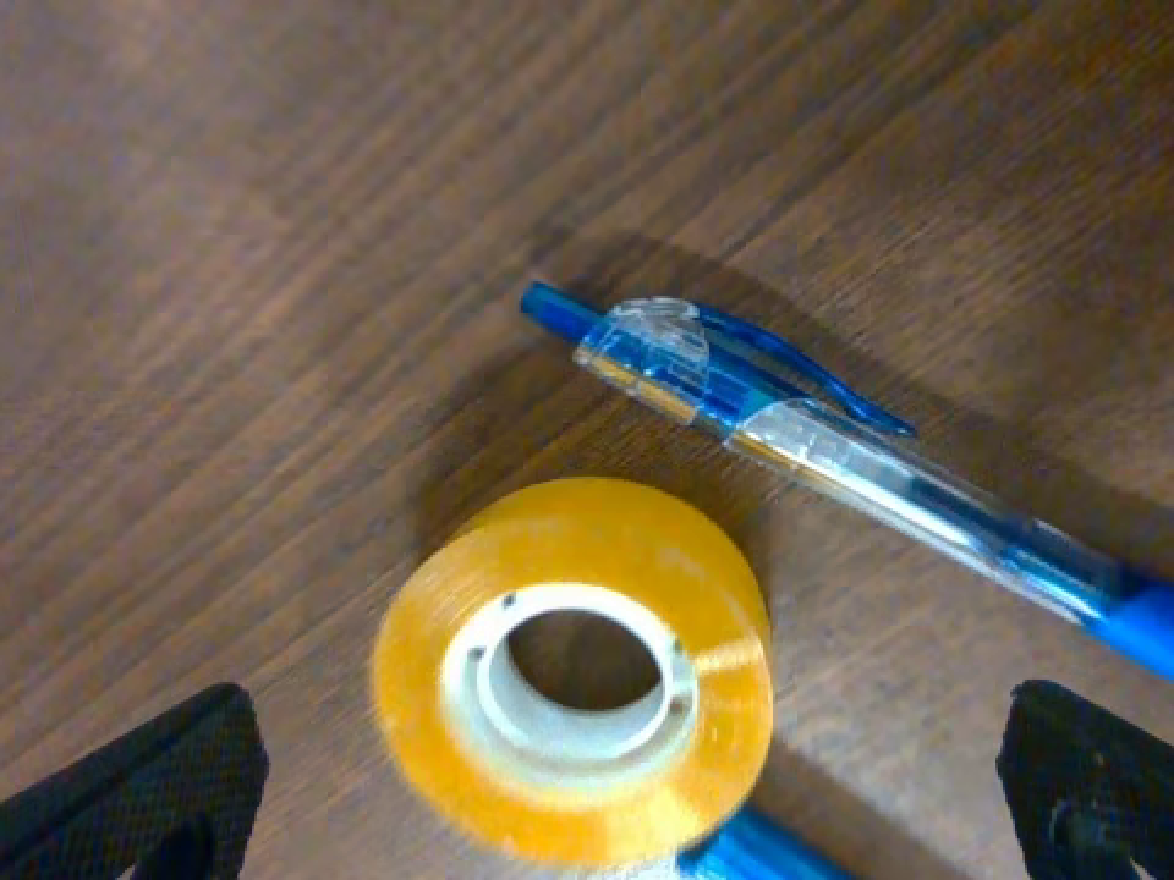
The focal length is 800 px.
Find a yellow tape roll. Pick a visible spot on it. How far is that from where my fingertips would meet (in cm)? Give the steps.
Where the fingertips would meet: pixel (633, 723), depth ≈ 9.5 cm
Yellow tape roll: pixel (588, 790), depth ≈ 11.3 cm
Ahead = object depth - fingertip depth = 11.3 - 9.5 = 1.8 cm
Right of the fingertips ≈ -0.7 cm
Down from the fingertips ≈ 1.6 cm
Total distance = √(ahead² + right² + down²) = √(1.8² + (-0.7)² + 1.6²) = 2.5 cm
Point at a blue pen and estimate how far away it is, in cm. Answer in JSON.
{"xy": [676, 353], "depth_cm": 10.7}
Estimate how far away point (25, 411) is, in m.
0.132
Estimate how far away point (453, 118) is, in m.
0.112
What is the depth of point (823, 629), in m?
0.124
